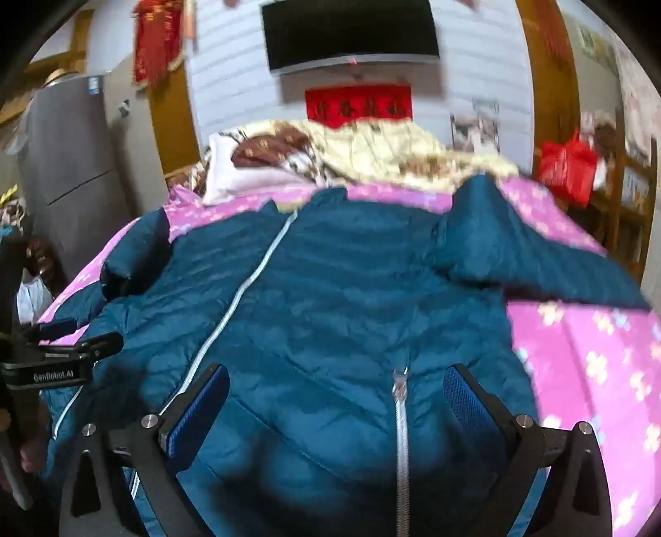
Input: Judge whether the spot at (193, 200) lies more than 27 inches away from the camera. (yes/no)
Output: Yes
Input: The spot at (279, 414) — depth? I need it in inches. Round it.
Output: 6 inches
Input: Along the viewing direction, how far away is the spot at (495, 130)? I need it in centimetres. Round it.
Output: 84 centimetres
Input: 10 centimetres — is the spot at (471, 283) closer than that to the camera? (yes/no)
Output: No
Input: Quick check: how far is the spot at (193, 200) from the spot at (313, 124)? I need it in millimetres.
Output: 570 millimetres
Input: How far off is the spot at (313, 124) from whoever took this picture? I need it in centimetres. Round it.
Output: 86 centimetres
